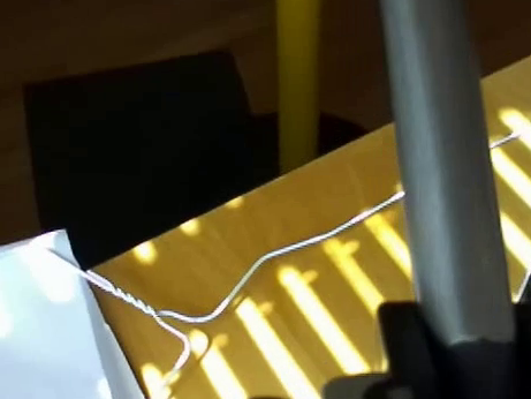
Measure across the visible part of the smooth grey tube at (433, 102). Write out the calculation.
Physical span ~ 1.7 cm
Endpoints: (392, 108), (480, 97)
Span in pixels = sqrt((480 - 392)**2 + (108 - 97)**2) = 89 px
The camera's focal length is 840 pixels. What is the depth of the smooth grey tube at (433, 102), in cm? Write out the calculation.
Depth = focal length * physical span / span in pixels = 840 * 1.7 / 89 = 16.0 cm
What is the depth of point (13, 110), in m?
1.587
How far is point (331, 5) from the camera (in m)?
1.747
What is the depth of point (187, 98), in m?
1.595
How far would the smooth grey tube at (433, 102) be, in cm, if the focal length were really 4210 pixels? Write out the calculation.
Depth = focal length * physical span / span in pixels = 4210 * 1.7 / 89 = 80.4 cm
